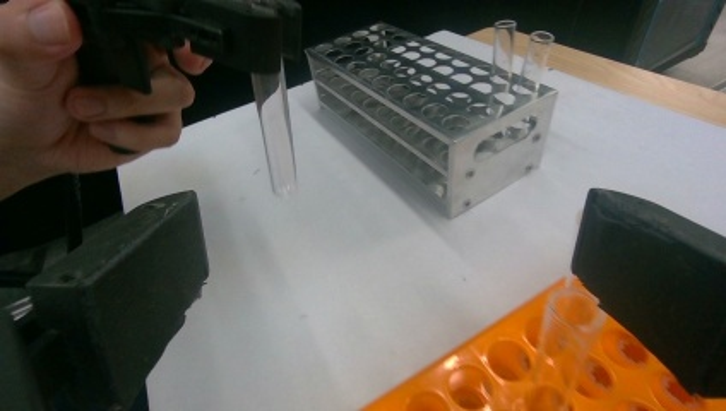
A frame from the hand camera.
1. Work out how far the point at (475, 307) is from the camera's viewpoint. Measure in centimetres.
24.0
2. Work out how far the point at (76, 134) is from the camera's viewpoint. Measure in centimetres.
21.2
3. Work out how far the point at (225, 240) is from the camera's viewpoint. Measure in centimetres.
31.5
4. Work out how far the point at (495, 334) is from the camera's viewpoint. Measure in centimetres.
17.5
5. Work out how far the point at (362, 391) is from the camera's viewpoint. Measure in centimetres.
21.2
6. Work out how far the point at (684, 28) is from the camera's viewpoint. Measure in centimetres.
145.7
